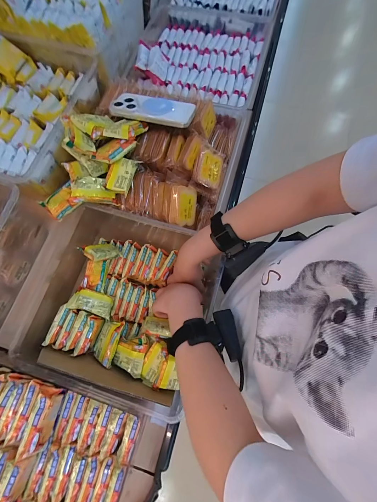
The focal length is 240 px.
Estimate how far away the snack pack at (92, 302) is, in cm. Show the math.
Edges: (71, 296), (111, 308)
Actual size parallel to the image plane ≈ 8.3 cm
Size in pixels = √((111 − 71)² + (308 − 296)²) = 42 px
Distance from the camera = focal length × actual size ÷ size in pixels = 240 × 8.3 ÷ 42 = 47.4 cm
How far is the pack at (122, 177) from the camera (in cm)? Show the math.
Edges: (128, 159), (115, 193)
Actual size parallel to the image plane ≈ 6.4 cm
Size in pixels = √((128 − 115)² + (193 − 159)²) = 36 px
Distance from the camera = focal length × actual size ÷ size in pixels = 240 × 6.4 ÷ 36 = 42.7 cm
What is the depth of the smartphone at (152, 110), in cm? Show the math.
Edges: (111, 102), (193, 117)
Actual size parallel to the image plane ≈ 15.9 cm
Size in pixels = √((193 − 111)² + (117 − 102)²) = 83 px
Distance from the camera = focal length × actual size ÷ size in pixels = 240 × 15.9 ÷ 83 = 46.0 cm
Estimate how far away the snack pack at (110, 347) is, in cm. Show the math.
Edges: (121, 321), (105, 368)
Actual size parallel to the image plane ≈ 9.4 cm
Size in pixels = √((121 − 105)² + (368 − 321)²) = 50 px
Distance from the camera = focal length × actual size ÷ size in pixels = 240 × 9.4 ÷ 50 = 45.1 cm
